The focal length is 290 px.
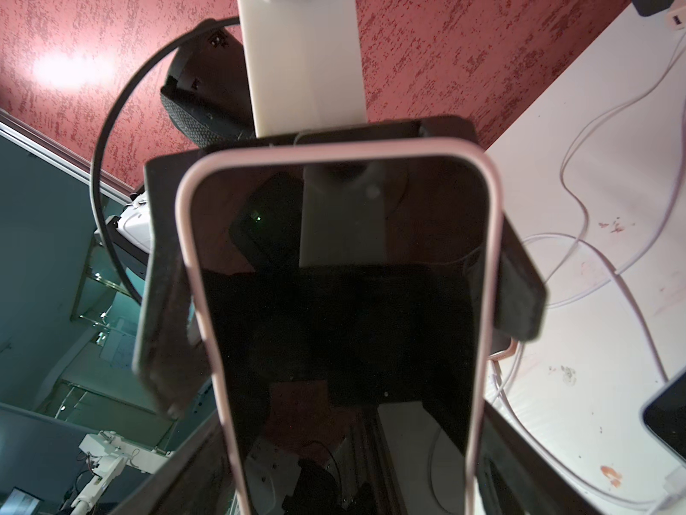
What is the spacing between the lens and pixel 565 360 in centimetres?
27.0

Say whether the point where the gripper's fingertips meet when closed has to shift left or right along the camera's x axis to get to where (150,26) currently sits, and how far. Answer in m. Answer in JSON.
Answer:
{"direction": "left", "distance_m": 0.352}

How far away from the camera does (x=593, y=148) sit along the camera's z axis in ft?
1.152

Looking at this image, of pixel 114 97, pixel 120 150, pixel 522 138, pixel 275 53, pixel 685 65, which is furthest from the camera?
pixel 120 150

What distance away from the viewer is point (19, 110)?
0.621 m

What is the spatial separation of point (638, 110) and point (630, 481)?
360 mm

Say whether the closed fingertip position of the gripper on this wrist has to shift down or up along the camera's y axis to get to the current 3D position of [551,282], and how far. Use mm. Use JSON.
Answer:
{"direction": "up", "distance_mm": 23}

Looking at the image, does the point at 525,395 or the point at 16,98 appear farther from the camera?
the point at 16,98

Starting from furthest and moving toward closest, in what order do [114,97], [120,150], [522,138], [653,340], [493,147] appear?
[120,150], [114,97], [493,147], [522,138], [653,340]

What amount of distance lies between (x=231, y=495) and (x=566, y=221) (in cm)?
40.4

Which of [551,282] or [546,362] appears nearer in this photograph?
[546,362]

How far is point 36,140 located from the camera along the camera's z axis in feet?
2.094

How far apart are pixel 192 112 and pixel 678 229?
40.3 centimetres

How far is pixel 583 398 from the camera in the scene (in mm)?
245

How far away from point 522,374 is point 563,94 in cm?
41.6

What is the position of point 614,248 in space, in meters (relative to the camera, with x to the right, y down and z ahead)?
(0.270, -0.008, 0.280)

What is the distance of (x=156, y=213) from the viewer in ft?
0.232

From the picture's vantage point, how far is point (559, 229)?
0.338 m

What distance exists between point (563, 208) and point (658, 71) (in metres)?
0.182

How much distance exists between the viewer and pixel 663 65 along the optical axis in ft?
1.065

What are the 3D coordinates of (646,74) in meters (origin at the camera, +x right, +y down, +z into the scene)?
(0.373, -0.209, 0.339)

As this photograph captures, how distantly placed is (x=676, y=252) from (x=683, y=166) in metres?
0.088

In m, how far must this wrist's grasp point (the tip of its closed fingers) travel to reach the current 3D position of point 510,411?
0.271

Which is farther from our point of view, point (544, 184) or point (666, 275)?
point (544, 184)

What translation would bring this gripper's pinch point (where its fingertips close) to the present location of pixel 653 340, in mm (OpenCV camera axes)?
(245, 13, 128)

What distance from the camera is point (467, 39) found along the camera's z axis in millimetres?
507

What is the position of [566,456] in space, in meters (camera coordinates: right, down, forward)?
(0.186, 0.153, 0.237)
